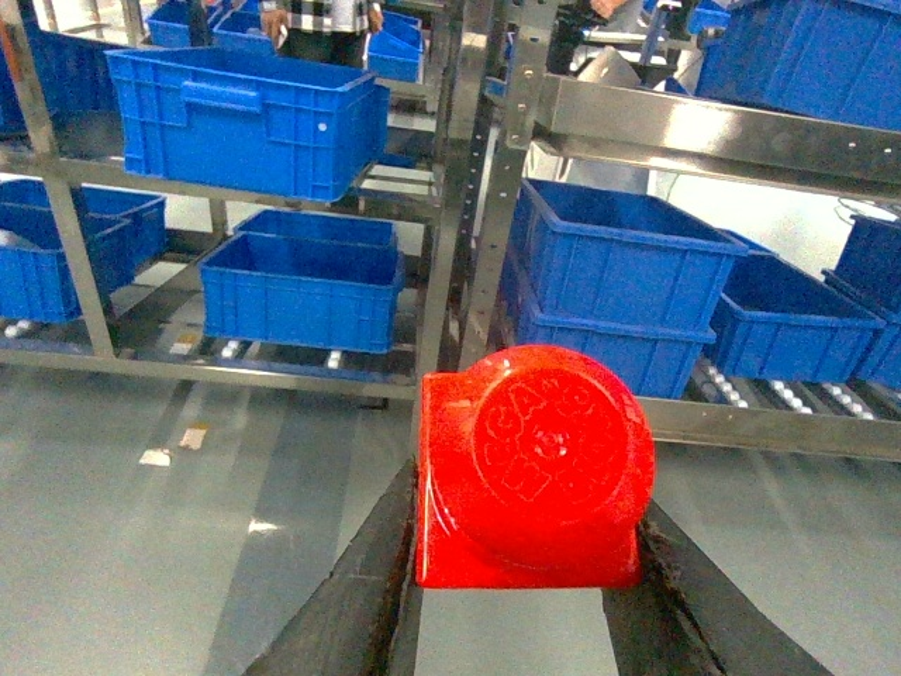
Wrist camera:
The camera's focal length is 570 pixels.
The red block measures 3.3 centimetres across.
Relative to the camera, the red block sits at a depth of 6.8 centimetres.
